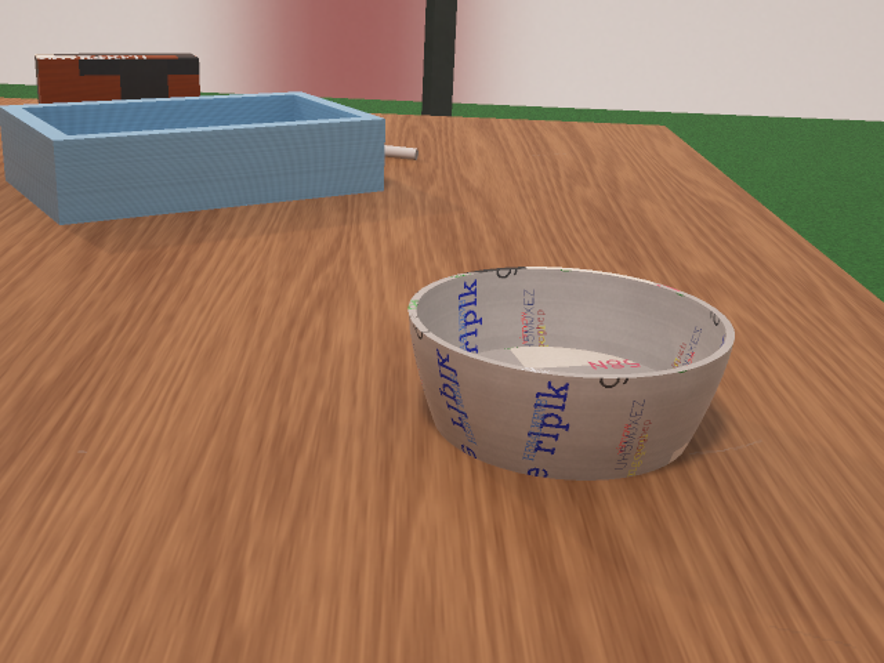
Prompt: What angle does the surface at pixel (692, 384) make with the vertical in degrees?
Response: 9°

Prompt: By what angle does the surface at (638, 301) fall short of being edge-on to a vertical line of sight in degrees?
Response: 10°

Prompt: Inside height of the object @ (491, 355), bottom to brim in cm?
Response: 2.1 centimetres

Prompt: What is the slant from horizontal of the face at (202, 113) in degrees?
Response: 90°

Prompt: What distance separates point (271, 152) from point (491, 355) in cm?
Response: 19.9 centimetres

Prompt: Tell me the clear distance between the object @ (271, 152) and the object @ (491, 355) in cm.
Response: 18.7 centimetres

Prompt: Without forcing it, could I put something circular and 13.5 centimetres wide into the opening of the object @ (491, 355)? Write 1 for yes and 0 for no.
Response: 0

